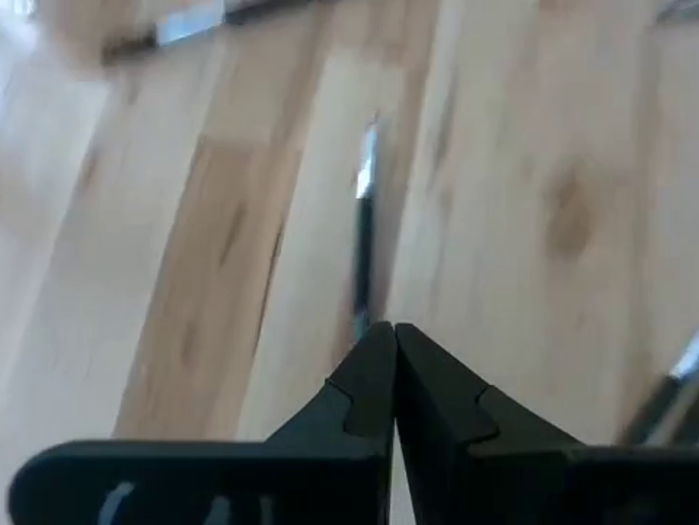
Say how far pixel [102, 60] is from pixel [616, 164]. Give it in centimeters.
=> around 22.1 centimeters
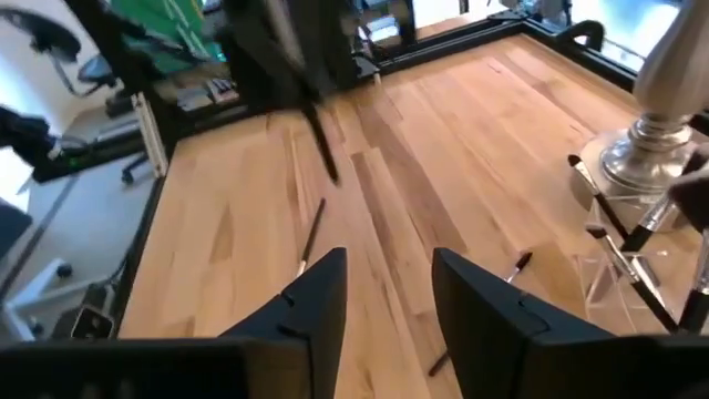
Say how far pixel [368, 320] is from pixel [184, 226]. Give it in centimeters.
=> around 31.5 centimeters
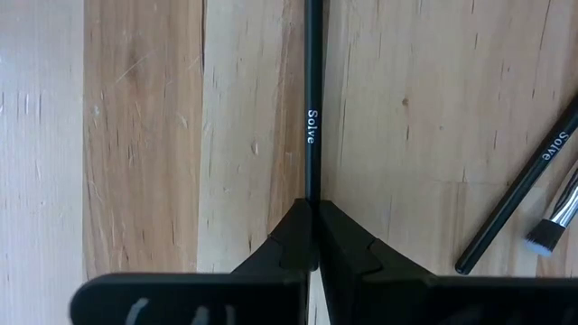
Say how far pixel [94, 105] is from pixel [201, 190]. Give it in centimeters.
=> around 4.3 centimeters
